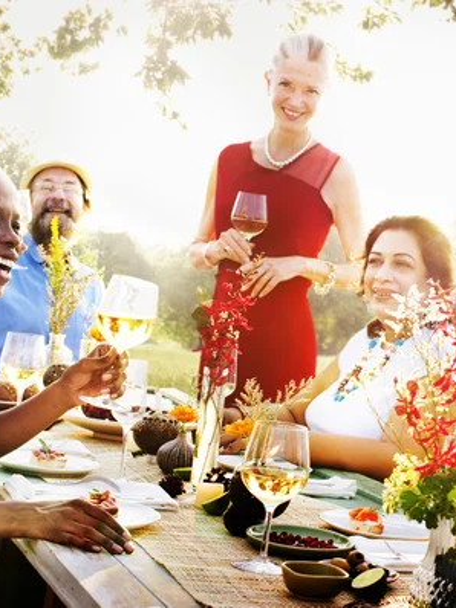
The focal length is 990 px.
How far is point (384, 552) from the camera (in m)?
2.271
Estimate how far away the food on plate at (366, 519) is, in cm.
250.4
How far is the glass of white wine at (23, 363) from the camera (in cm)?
377.9
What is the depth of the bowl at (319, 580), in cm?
191.5
